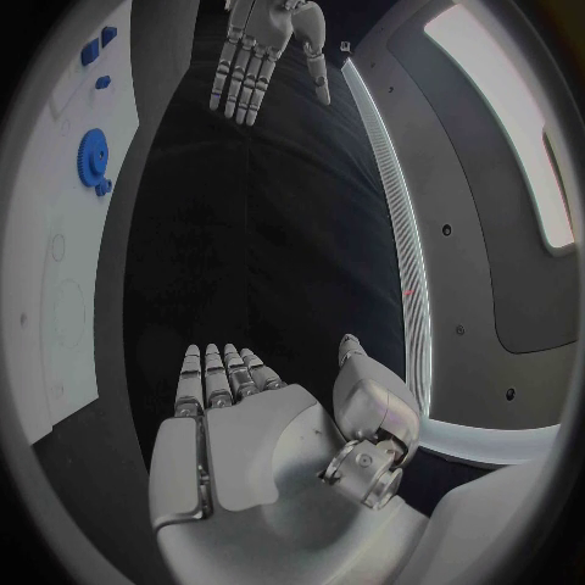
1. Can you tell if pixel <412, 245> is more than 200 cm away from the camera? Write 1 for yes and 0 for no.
0
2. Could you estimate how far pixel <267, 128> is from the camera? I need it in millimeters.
830 mm
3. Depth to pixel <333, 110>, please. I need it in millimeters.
1150 mm
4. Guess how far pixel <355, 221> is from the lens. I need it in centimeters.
103.1 cm
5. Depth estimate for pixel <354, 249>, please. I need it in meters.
0.989 m
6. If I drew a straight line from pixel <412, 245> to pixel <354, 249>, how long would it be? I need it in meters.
0.574 m
